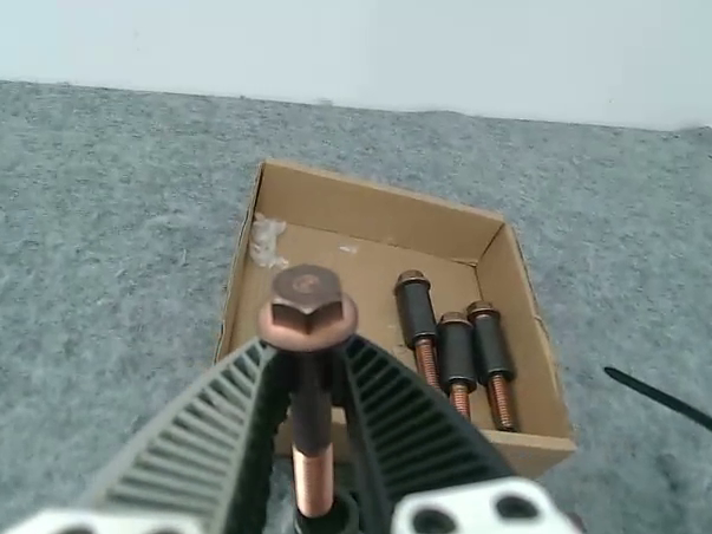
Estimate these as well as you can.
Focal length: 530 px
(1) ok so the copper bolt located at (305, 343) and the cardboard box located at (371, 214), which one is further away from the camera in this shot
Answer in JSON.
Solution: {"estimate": "cardboard box"}
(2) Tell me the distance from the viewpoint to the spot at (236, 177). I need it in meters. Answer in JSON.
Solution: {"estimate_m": 0.360}
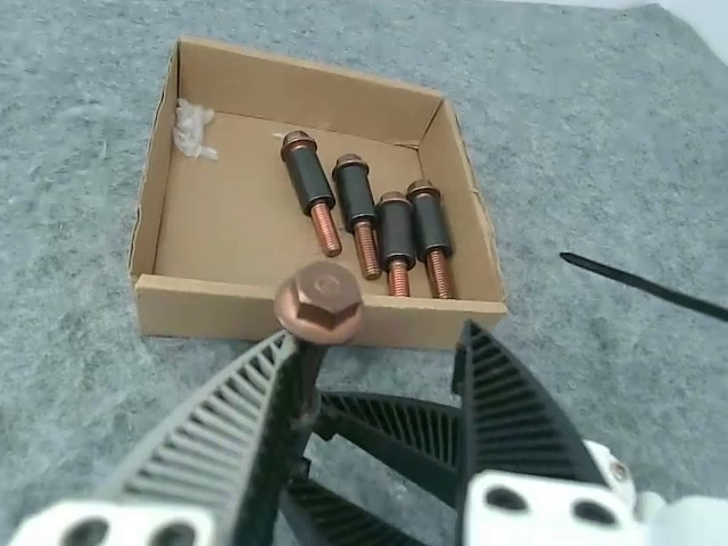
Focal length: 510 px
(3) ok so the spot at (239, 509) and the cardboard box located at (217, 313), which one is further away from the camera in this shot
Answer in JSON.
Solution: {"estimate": "cardboard box located at (217, 313)"}
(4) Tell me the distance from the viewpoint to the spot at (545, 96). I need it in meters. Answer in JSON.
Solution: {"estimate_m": 0.426}
